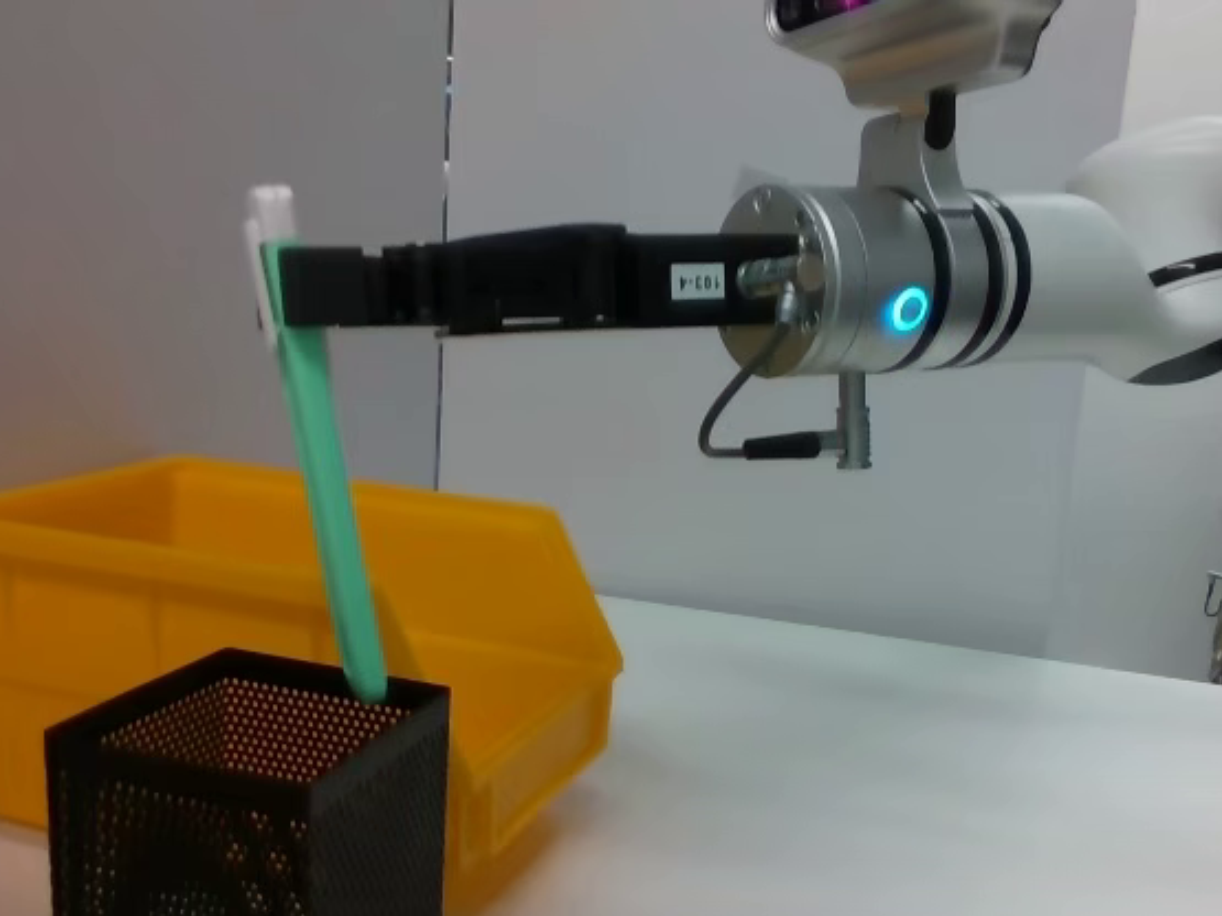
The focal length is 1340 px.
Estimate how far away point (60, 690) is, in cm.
47.6
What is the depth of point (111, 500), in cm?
55.1
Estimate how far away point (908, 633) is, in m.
0.84
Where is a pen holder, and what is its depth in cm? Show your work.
Position in the image: (249, 813)
Endpoints: (51, 853), (441, 853)
Size in pixels = 441 - 51 = 390 px
Actual size ≈ 9.6 cm
Depth = focal length × actual size / size in pixels = 1340 × 9.6 / 390 = 33.0 cm
